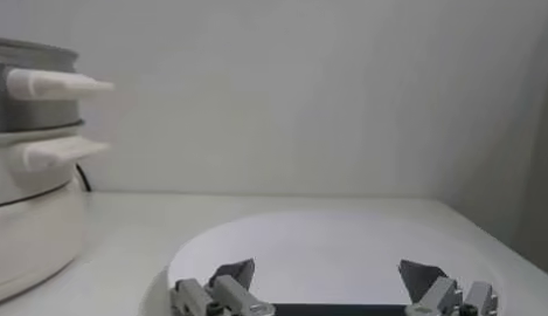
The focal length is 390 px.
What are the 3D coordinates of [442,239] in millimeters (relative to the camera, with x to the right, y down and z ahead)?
(202, 97, 443)

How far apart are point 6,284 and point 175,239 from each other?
19.1cm

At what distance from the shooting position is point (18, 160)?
333mm

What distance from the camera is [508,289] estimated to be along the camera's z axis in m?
0.378

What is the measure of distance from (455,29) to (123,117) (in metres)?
0.613

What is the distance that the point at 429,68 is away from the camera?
0.698m

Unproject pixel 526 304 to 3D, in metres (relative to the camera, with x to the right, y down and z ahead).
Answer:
(0.244, 0.142, 0.344)

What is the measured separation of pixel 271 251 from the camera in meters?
0.438

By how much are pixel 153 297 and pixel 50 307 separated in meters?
0.082

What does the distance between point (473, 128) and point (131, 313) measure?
66.8cm

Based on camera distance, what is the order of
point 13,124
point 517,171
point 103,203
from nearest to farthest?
point 13,124, point 103,203, point 517,171

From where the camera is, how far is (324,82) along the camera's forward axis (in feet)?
2.296

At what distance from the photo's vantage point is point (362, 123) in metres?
0.715

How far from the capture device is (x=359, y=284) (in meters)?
0.363

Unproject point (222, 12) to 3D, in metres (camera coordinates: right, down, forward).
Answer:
(-0.085, -0.244, 0.676)

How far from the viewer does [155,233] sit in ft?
1.702

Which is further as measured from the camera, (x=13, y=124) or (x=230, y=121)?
(x=230, y=121)

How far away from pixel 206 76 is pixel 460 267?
1.666 feet

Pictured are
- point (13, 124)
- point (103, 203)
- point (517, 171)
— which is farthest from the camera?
point (517, 171)

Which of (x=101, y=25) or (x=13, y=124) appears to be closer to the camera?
(x=13, y=124)

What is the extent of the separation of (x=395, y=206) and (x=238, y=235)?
0.351 metres

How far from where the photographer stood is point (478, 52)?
0.695 m

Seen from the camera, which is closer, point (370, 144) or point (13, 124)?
point (13, 124)
